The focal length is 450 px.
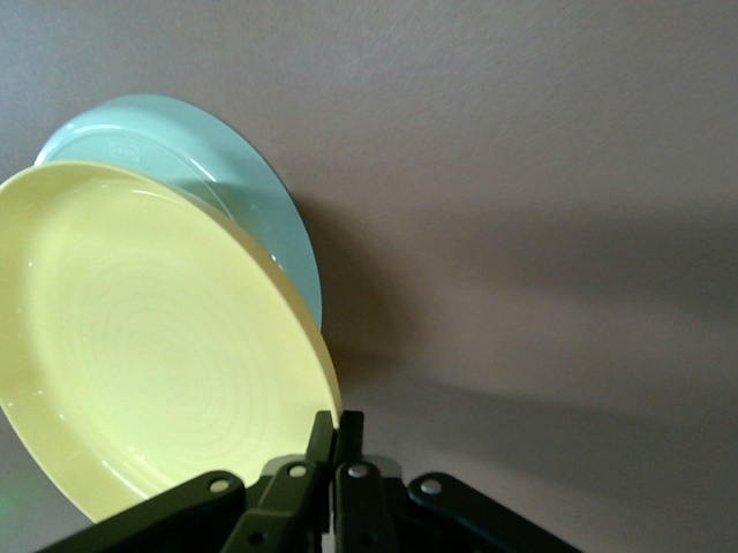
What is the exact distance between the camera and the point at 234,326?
0.169 metres

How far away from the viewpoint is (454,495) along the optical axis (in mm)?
106

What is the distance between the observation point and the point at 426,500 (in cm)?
10.4

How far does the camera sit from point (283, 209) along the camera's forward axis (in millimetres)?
201

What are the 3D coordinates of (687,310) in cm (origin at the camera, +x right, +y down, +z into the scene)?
(11.3, 1.2, 15.8)

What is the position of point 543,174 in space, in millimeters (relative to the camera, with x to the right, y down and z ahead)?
(63, -38, 162)

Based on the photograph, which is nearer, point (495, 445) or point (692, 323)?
point (692, 323)

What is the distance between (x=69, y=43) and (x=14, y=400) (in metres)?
0.176

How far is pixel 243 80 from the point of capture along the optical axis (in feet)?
0.630

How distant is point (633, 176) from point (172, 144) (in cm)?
19.2

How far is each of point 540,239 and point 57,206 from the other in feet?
0.622

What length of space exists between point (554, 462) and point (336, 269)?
0.425ft

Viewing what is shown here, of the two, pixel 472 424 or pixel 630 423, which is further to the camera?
pixel 472 424

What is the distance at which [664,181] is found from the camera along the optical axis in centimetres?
14.9

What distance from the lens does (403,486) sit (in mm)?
117

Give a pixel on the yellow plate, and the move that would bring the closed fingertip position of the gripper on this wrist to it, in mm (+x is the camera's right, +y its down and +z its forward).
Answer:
(150, 358), offset (-86, -24, 31)

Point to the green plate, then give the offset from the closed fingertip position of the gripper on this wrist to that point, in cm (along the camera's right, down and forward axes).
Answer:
(218, 172), offset (-5.9, -10.8, 3.8)

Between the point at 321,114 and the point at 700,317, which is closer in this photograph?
the point at 700,317

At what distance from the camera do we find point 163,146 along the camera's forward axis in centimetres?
20.7
